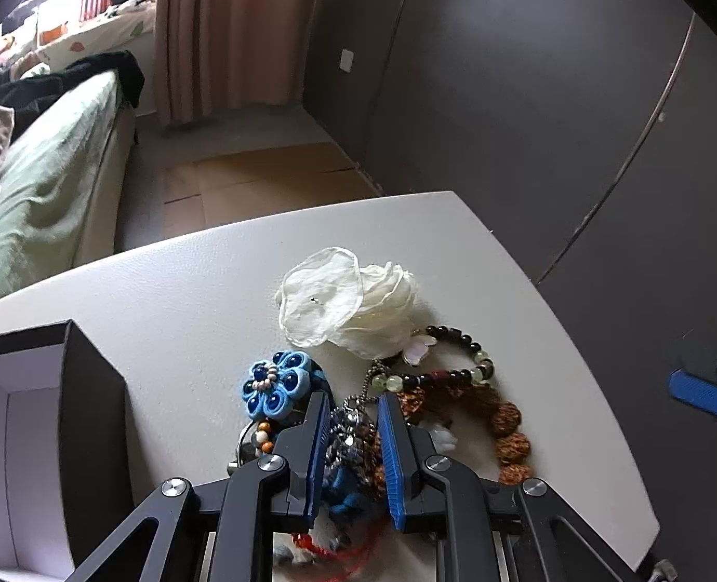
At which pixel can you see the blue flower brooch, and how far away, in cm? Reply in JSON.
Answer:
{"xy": [274, 383], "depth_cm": 13.2}

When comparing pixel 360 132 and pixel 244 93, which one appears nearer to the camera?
pixel 360 132

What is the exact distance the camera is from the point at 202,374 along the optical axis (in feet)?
0.48

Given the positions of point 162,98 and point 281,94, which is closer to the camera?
point 162,98

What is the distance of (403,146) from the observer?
86.1 centimetres

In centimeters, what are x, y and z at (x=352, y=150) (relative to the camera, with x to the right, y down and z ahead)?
(-2.2, -53.3, 113.2)

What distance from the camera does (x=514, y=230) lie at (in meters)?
0.61

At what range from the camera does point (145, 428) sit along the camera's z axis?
0.398 feet

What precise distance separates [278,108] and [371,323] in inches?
63.38

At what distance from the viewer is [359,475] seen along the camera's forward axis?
0.12 metres

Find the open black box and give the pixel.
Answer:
(32, 425)

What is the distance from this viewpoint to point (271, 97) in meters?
1.28

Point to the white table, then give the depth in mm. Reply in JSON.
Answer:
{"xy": [183, 291], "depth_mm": 174}

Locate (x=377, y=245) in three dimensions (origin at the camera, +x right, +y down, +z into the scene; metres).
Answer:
(0.013, -0.032, 0.225)

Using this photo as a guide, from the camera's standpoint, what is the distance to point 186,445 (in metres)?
0.12

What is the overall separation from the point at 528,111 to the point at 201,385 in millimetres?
669

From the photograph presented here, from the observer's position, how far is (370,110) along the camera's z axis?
95.2 centimetres

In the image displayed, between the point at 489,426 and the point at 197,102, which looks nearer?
the point at 489,426

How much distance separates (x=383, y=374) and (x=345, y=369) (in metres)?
0.02

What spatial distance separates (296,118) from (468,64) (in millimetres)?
1002
